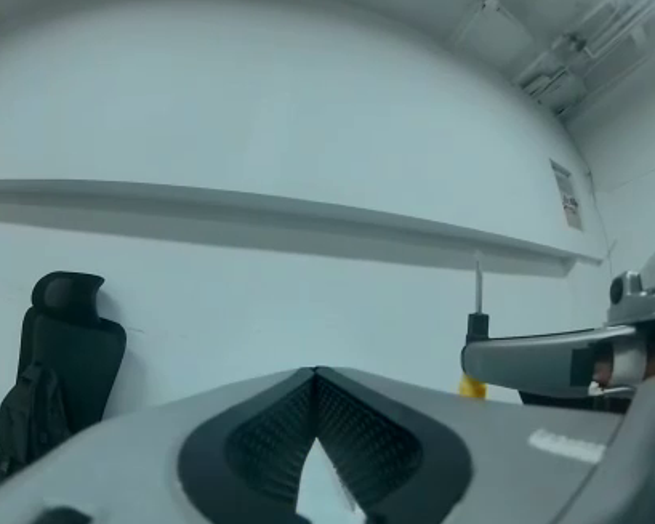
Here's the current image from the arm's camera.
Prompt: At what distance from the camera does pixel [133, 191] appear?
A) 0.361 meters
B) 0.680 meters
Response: B)

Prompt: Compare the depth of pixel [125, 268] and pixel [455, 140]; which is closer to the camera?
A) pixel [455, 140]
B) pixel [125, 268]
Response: B)

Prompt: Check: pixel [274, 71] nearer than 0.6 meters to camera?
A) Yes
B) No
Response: B)

